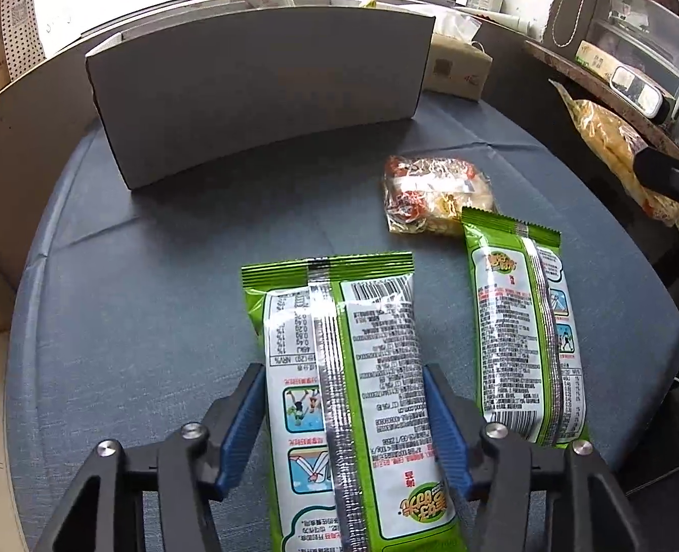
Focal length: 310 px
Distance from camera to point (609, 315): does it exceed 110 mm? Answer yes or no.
yes
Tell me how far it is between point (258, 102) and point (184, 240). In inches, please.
about 4.8 in
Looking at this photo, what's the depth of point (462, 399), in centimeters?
about 9.1 cm
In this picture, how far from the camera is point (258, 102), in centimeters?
about 21.0 cm
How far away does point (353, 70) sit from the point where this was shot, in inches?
about 8.8 in
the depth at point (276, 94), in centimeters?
about 21.1 cm
